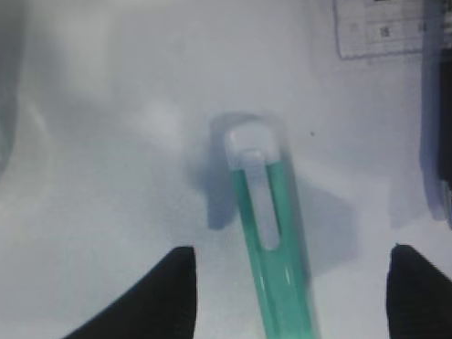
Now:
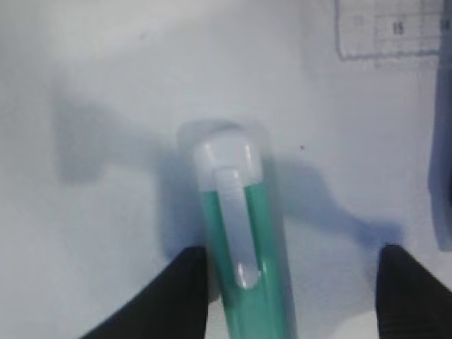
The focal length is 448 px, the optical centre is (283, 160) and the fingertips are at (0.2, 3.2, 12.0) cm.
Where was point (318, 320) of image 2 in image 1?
[330, 275]
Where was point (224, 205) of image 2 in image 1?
[249, 180]
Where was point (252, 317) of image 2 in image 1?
[275, 276]
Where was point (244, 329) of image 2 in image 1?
[269, 286]
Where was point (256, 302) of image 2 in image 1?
[278, 264]
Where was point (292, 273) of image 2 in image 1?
[308, 241]
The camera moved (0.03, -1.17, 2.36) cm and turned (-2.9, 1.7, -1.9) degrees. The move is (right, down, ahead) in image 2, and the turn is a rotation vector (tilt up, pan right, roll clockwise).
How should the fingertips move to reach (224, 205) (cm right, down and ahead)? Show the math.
Match in image 1: (249, 180)
Lens distortion: small
Corrected for the turn = (249, 180) rotated by (2.9, -1.7, 1.9) degrees = (235, 156)
Shift in y = 156 − 205 = -49 px
Pixels from centre = 156 − 160 = -4 px
Depth = (focal length × move down − pixels from centre × move ahead) ÷ shift = (448 × (-1.17) − (-4) × 2.36) ÷ (-49) = (-524.16 − (-9.44)) ÷ (-49) = -514.72 ÷ (-49) = 10.5 cm
Right of the camera = (x − centre x) × depth ÷ focal length = (224 − 283) × 10.5 ÷ 448 = -1.4 cm
Down from the camera = (y − centre y) × depth ÷ focal length = (205 − 160) × 10.5 ÷ 448 = 1.1 cm
From the fingertips = (right, down, depth) − fingertips = (-1.4, 1.1, 10.5) − (0.2, 3.2, 12.0) = (-1.6, -2.1, -1.5) cm
Between the fingers? no
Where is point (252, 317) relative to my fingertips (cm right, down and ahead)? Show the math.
Match in image 1: (275, 276)
Lens distortion: small
Corrected for the turn = (275, 276) rotated by (2.9, -1.7, 1.9) degrees = (258, 252)
Shift in y = 252 − 317 = -65 px
Pixels from centre = 252 − 160 = 92 px
Depth = (focal length × move down − pixels from centre × move ahead) ÷ shift = (448 × (-1.17) − 92 × 2.36) ÷ (-65) = (-524.16 − 217.12) ÷ (-65) = -741.28 ÷ (-65) = 11.4 cm
Right of the camera = (x − centre x) × depth ÷ focal length = (252 − 283) × 11.4 ÷ 448 = -0.8 cm
Down from the camera = (y − centre y) × depth ÷ focal length = (317 − 160) × 11.4 ÷ 448 = 4.0 cm
From the fingertips = (right, down, depth) − fingertips = (-0.8, 4.0, 11.4) − (0.2, 3.2, 12.0) = (-1.0, 0.8, -0.6) cm
Between the fingers? yes
